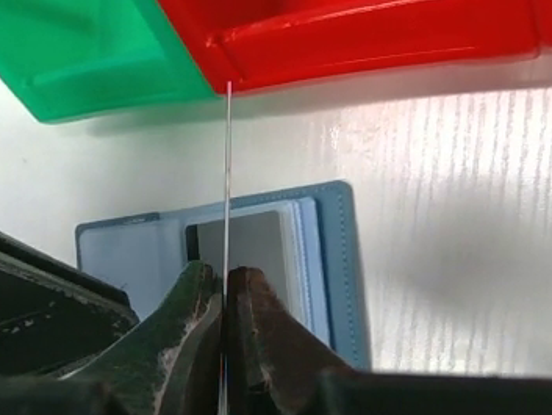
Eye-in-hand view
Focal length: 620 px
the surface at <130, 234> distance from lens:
0.296 m.
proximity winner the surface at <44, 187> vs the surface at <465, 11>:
The surface at <465, 11>.
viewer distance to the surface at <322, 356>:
0.089 m.
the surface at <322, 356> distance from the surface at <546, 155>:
0.145 m.
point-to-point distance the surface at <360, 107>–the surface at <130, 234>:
0.128 m.
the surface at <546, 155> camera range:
0.203 m.
